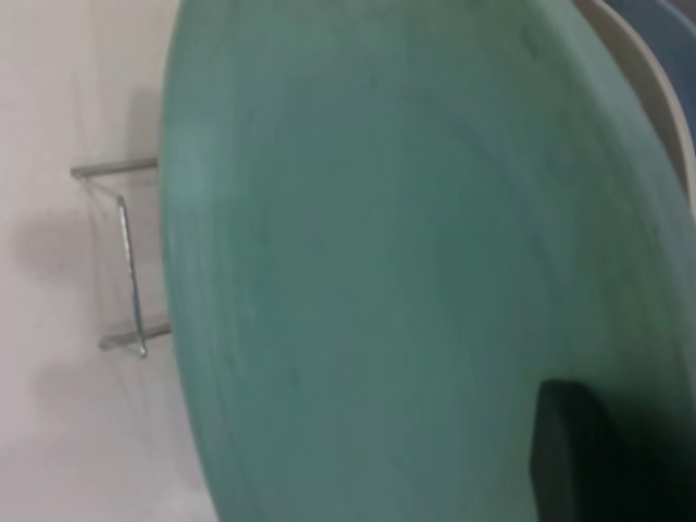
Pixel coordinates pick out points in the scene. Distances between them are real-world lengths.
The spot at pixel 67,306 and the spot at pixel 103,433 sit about 0.069m from each other.
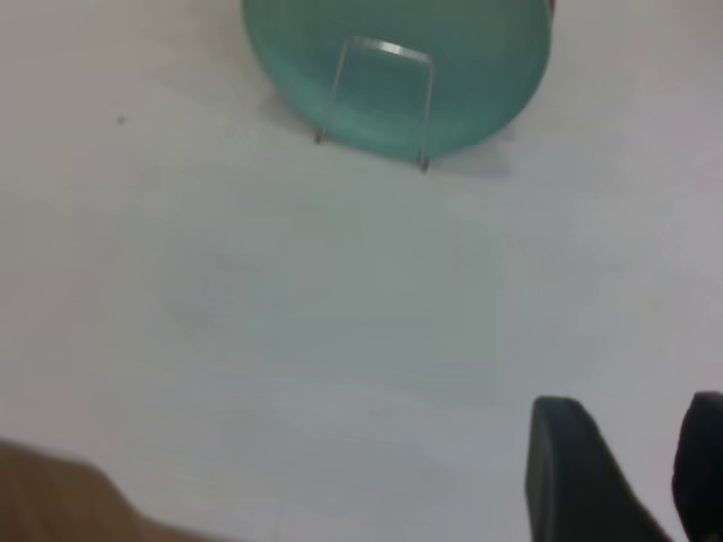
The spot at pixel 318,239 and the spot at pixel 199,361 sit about 0.121m from each other.
